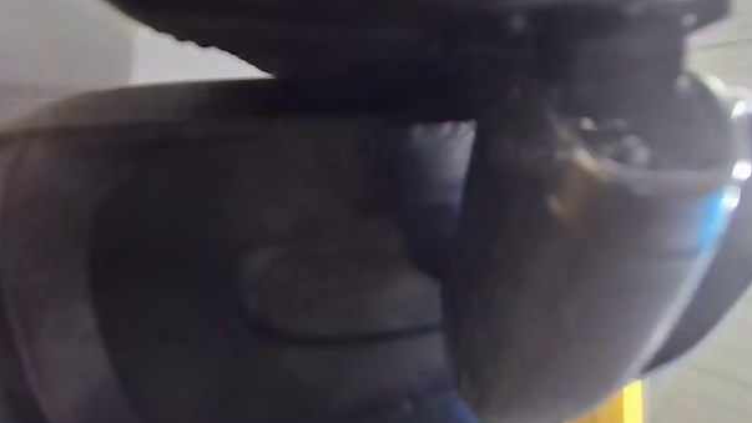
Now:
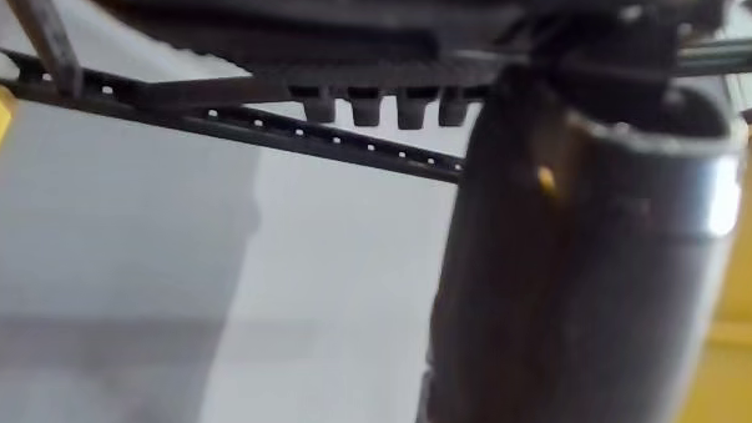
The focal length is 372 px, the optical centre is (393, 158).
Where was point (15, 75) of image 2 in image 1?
out of view
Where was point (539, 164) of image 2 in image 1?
on the gripper
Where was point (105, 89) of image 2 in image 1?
out of view
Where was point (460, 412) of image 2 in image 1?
on the gripper
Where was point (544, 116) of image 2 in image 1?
on the gripper
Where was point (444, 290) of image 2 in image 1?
on the gripper
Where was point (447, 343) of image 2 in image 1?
on the gripper
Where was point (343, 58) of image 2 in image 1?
on the gripper
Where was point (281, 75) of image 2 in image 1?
on the gripper
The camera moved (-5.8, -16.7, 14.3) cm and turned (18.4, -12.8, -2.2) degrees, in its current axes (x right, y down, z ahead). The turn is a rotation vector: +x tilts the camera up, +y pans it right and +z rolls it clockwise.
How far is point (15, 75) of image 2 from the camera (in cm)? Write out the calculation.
In image 1: out of view, so can't triangulate
Depth by eye: about 41.3 cm
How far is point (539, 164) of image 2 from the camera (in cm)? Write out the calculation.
In image 1: it moves with the camera, so can't triangulate
Depth by eye: about 4.9 cm
